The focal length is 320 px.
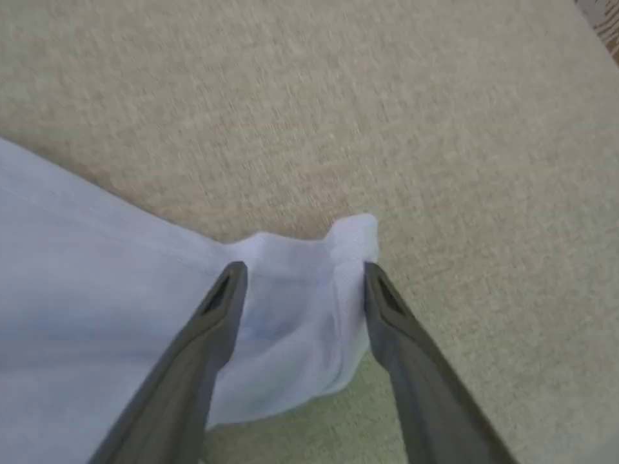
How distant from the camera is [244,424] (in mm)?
117

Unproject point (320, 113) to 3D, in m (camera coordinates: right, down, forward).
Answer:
(0.005, -0.052, 0.138)

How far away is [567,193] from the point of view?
146 mm

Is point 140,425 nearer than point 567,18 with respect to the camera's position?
Yes

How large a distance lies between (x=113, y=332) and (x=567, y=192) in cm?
19.8

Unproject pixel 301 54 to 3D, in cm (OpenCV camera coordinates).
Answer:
(-0.4, -8.2, 14.5)

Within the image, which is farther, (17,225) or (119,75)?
(119,75)

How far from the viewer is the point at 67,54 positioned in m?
0.136

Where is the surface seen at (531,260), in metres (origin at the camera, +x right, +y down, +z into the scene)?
(0.096, 0.012, 0.138)

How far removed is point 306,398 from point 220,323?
0.187ft

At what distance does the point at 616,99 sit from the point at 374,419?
201 millimetres

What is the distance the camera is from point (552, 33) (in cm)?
16.6

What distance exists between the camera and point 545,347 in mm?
134

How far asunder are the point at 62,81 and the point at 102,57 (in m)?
0.020

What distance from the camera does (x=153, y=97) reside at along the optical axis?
0.439ft

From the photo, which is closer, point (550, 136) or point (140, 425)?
point (140, 425)

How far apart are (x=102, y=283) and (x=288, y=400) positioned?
78 millimetres

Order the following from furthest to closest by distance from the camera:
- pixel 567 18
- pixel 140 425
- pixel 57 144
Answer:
pixel 567 18
pixel 57 144
pixel 140 425

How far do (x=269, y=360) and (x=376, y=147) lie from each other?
0.312ft

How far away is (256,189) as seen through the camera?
12.8cm

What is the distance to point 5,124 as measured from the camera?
127 millimetres

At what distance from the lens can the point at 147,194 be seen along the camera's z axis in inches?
4.91

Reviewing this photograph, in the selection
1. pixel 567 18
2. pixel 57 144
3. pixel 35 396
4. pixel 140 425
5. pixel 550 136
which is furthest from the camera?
pixel 567 18
